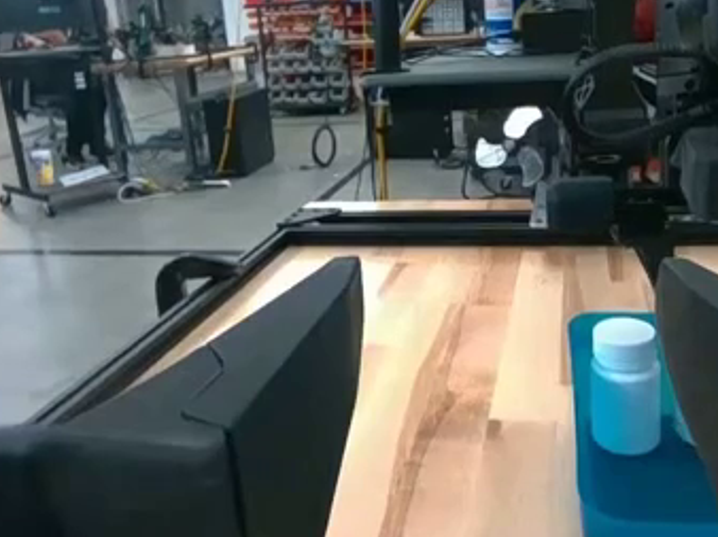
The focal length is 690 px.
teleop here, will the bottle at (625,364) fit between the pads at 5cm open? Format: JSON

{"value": true}

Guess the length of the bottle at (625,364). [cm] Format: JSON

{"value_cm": 7.4}

